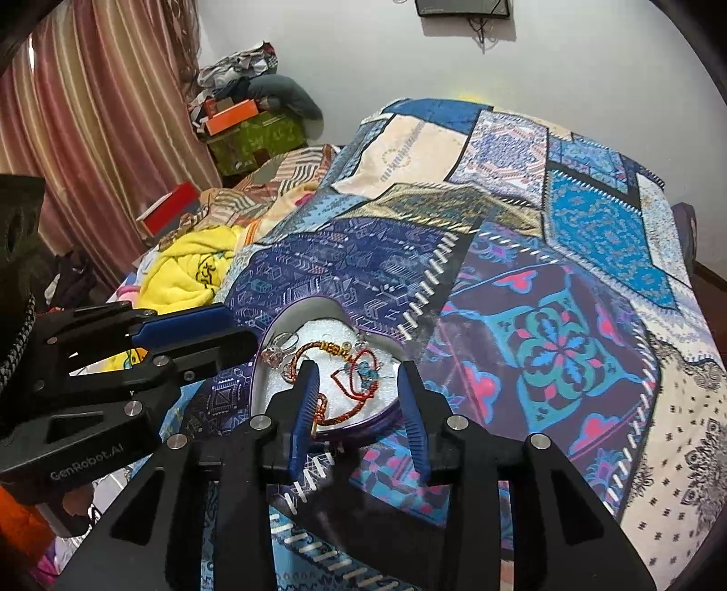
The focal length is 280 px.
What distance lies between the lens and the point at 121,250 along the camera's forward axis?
1189 millimetres

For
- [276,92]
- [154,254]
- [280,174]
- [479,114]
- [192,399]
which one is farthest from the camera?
[276,92]

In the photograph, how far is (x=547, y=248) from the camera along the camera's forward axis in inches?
8.86

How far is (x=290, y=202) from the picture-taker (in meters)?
0.530

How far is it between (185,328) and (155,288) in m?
0.393

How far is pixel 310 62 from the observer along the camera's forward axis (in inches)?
44.86

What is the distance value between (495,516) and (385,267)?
0.199 m

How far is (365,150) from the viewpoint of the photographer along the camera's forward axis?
0.475 meters

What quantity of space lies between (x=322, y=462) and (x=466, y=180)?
0.442 metres

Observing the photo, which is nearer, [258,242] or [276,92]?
[258,242]

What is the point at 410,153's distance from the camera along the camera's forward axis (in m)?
0.475

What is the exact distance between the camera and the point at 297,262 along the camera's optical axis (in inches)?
10.43

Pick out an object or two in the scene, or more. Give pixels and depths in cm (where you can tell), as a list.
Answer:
- heart-shaped tin (364,425): 13.7 cm
- bracelets (352,396)

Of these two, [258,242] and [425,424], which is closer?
[425,424]

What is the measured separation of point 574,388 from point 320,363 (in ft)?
0.555

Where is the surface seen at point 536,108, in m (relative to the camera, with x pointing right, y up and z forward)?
(0.794, 0.838, 0.814)

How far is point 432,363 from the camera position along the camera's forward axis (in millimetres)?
181

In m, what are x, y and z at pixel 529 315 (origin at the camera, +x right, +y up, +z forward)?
(0.124, -0.010, 0.171)
